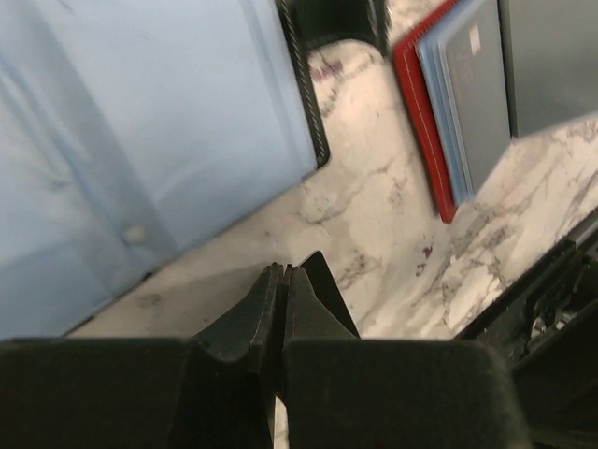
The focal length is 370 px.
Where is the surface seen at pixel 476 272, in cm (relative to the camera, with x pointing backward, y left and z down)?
(-27.0, -12.9, 3.2)

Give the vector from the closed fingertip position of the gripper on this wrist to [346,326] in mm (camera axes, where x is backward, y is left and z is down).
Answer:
(-44, -30, 33)

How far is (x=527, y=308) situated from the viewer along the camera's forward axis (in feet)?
1.175

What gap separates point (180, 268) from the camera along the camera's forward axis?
12.8 cm

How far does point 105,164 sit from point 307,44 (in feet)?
0.254

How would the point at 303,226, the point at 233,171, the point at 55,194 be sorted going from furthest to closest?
the point at 303,226 > the point at 233,171 > the point at 55,194

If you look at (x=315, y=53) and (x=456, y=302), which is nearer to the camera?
(x=315, y=53)

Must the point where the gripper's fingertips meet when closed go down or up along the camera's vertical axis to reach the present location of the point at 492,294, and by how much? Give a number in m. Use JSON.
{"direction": "down", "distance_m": 0.035}

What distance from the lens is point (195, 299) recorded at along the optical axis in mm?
135

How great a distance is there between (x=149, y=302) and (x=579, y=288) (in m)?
0.441

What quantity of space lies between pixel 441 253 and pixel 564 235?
224 mm

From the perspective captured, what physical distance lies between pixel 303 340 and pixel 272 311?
0.063 metres

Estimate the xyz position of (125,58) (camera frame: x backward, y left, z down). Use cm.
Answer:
(-9.2, 4.5, -4.3)

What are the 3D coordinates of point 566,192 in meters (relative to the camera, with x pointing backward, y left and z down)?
(-0.335, -0.245, -0.034)

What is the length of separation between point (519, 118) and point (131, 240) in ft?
0.715

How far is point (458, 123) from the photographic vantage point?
0.572ft

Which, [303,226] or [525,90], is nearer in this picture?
[303,226]

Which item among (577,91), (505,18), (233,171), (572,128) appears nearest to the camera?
(233,171)

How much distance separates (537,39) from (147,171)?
20.0 cm

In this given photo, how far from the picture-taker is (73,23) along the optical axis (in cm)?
8.4

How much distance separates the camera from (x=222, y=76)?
10.8cm

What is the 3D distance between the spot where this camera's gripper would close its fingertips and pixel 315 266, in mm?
22

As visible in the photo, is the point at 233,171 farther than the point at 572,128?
No

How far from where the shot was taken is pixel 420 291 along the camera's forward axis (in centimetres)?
22.9

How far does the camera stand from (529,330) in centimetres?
36.9

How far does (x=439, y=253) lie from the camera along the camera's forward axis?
23.0 centimetres

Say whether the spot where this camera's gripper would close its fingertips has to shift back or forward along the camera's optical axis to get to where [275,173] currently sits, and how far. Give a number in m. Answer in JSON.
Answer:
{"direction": "back", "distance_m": 0.019}
